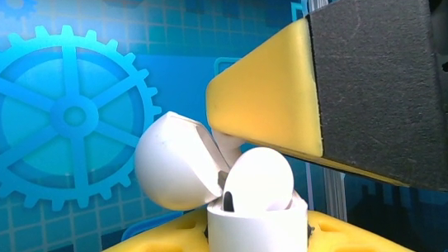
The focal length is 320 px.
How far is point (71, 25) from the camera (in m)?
0.515
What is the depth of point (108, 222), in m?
0.533
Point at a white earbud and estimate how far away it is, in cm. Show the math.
Pixel: (259, 182)
Edge pixels: (225, 180), (293, 180)
Span in pixels = 293 - 225 = 68 px
Physical span: about 1.5 cm
Distance = focal length * physical span / span in pixels = 320 * 1.5 / 68 = 7.1 cm
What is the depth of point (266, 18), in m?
0.783
